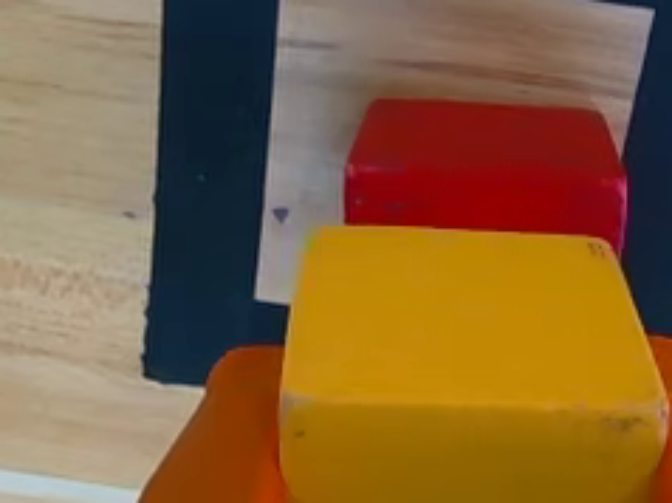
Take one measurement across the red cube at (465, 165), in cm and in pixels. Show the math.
Real span: about 3.9 cm
Edges: (350, 152), (625, 185)
Span in the image = sqrt((625 - 350)^2 + (185 - 152)^2) = 277 px
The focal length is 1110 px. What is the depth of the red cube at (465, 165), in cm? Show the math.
Distance = focal length * real span / span in the image = 1110 * 3.9 / 277 = 15.6 cm
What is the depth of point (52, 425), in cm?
22.4
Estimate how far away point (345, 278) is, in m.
0.130
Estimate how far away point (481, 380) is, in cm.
11.5
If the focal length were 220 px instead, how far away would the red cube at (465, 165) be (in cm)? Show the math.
Distance = focal length * real span / span in the image = 220 * 3.9 / 277 = 3.1 cm
